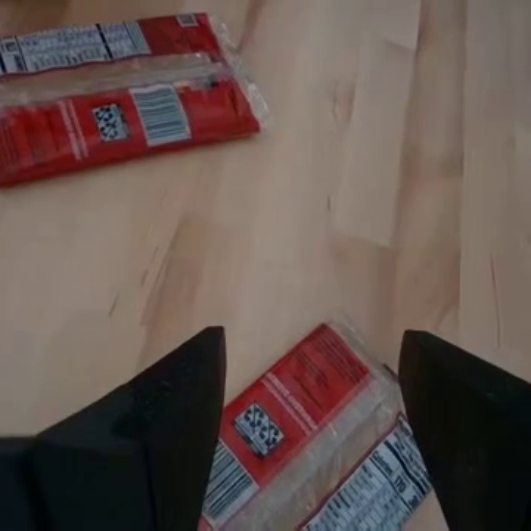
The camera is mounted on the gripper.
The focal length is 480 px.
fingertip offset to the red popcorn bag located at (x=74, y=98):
left: 5.1 in / up: 2.2 in / forward: 7.9 in
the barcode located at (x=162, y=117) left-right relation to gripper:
left
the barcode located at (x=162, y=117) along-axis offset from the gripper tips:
8.3 in
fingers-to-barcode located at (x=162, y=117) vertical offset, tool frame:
up: 1.7 in
